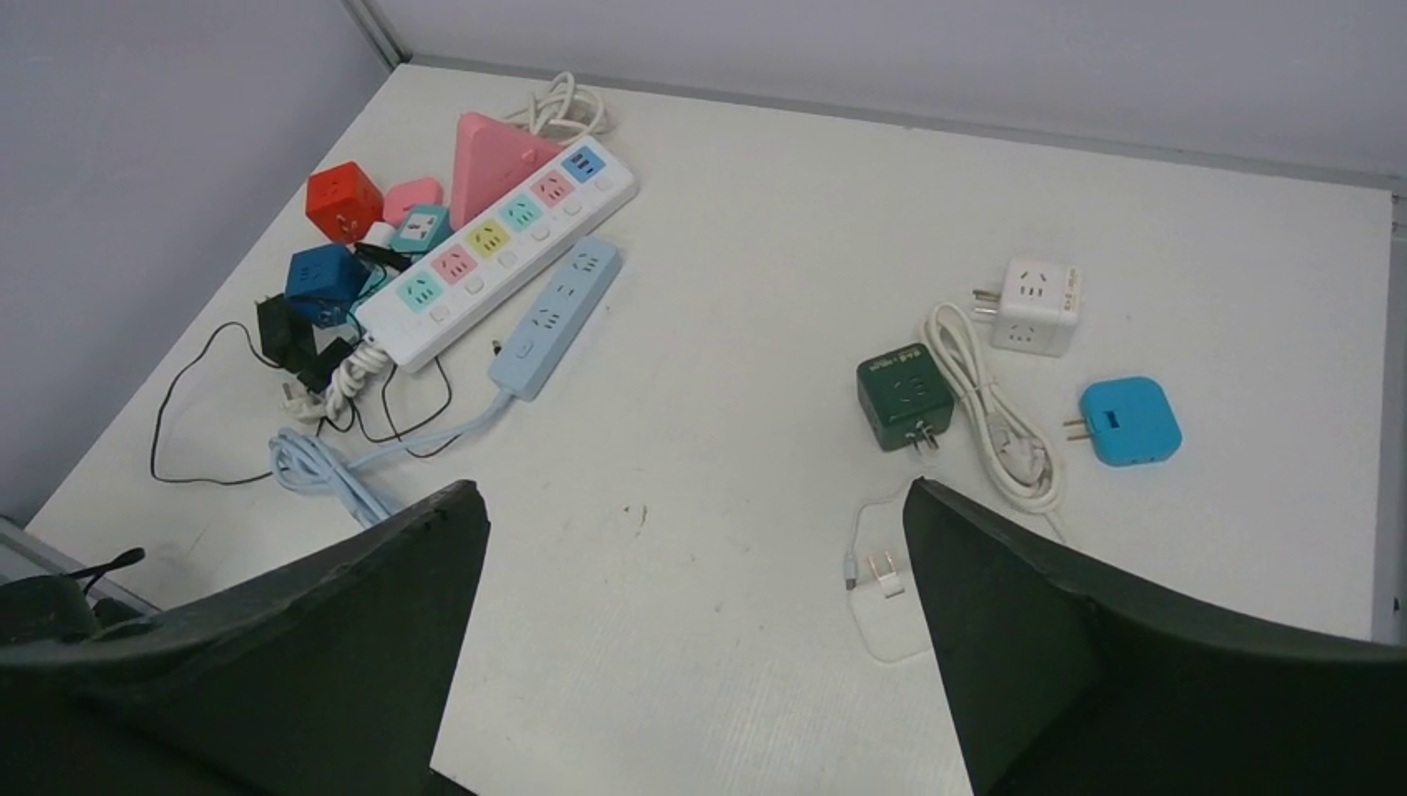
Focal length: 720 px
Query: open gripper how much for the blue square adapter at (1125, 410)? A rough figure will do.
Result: 6 cm
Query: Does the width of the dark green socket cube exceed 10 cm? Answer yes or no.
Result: No
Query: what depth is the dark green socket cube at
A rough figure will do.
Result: 52 cm
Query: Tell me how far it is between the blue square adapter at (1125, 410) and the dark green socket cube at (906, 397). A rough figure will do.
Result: 16 cm
